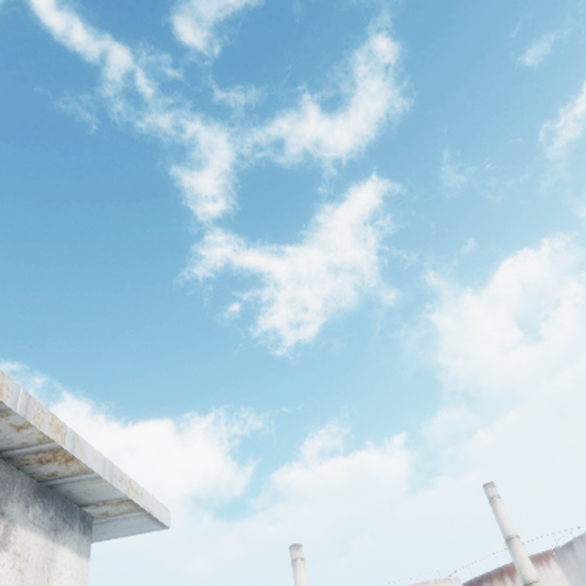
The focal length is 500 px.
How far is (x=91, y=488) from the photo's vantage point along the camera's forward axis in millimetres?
3949

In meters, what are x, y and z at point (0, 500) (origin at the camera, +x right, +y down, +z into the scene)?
(-1.82, 1.35, 3.38)

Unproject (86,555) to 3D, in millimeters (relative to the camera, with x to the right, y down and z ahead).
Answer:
(-1585, 2106, 4061)

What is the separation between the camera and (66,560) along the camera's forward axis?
3.80 metres

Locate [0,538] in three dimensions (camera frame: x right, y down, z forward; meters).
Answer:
(-1.77, 1.55, 3.27)

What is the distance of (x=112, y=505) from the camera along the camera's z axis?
4.21 meters

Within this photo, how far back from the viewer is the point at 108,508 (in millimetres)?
4251

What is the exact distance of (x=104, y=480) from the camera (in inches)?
152

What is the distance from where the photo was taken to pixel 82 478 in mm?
3822

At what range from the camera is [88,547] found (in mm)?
4117

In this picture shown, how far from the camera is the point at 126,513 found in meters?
4.35

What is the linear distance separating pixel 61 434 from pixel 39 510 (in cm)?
68

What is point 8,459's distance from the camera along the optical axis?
354 centimetres
